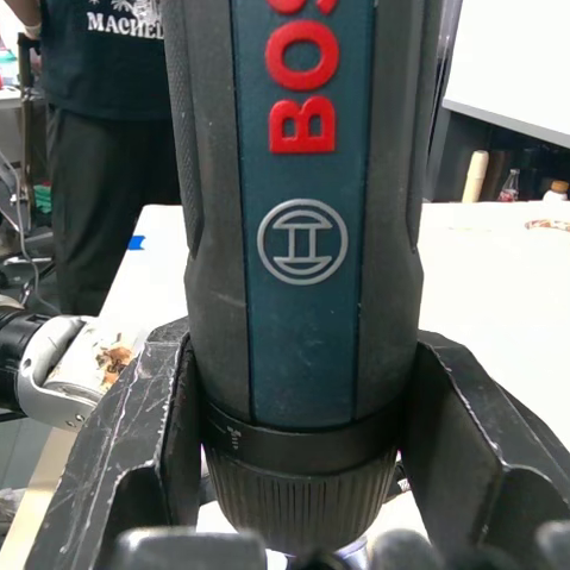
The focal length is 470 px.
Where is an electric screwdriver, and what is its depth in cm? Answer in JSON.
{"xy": [301, 96], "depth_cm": 5.7}
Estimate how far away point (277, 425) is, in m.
0.071
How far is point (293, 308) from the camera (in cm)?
6.4
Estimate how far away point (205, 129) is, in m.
0.061
